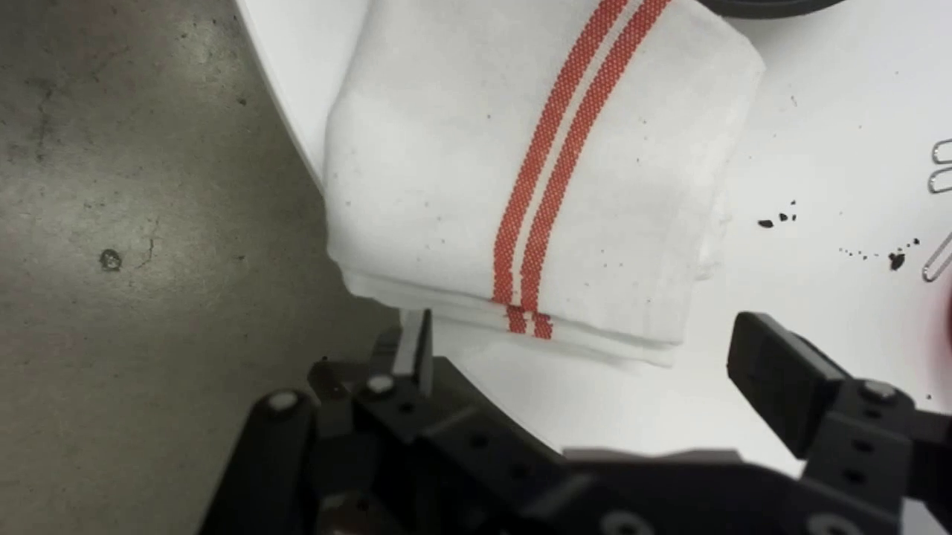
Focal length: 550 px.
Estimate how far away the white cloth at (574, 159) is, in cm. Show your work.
Actual span: about 17.3 cm
Edge pixels: (334, 106), (717, 191)
Apparent span = sqrt((717 - 334)^2 + (191 - 106)^2) = 392 px
Depth = focal length * actual span / apparent span = 550 * 17.3 / 392 = 24.3 cm
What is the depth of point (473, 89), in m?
0.22
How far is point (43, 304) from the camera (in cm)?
82.6
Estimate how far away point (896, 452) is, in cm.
9.1
